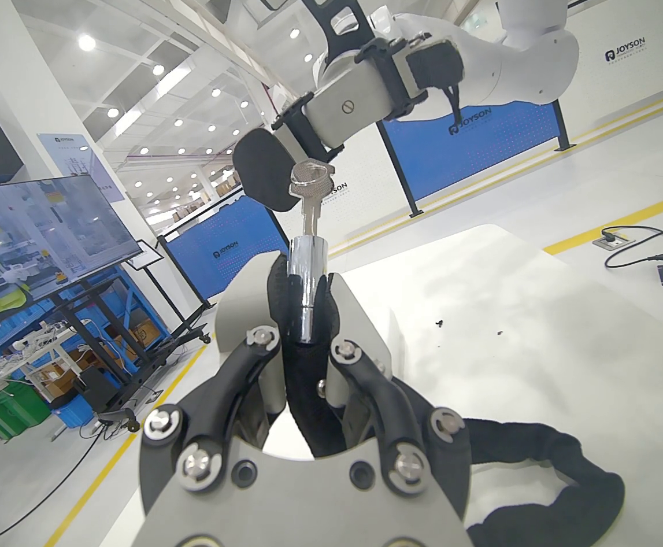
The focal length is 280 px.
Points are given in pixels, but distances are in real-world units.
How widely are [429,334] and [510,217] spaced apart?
197.6 centimetres

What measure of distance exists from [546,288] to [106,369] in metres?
3.125

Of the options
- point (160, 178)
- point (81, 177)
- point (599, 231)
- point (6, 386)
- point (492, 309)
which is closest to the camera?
point (492, 309)

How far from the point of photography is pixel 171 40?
3299 mm

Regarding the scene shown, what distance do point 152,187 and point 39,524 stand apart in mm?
5240

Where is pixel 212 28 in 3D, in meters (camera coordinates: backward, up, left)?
(-3.392, 3.221, 1.545)

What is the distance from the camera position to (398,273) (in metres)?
0.587

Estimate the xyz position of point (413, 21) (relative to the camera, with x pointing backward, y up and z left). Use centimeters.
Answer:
(-26.9, 24.6, -8.1)

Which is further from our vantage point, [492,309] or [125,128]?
[125,128]

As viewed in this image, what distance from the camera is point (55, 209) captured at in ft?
6.140

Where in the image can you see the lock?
[306, 259]

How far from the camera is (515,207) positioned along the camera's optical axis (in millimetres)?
2058

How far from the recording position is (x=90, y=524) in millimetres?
1064

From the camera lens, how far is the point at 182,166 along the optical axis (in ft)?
17.331

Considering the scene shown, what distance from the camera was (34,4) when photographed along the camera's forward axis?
2094 millimetres

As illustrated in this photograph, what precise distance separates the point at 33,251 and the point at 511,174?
3938 mm

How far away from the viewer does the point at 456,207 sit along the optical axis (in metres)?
2.651

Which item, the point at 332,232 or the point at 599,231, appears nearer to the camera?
the point at 599,231

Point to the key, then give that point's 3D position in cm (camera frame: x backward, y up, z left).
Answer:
[311, 200], at (-15.1, 4.0, 1.1)
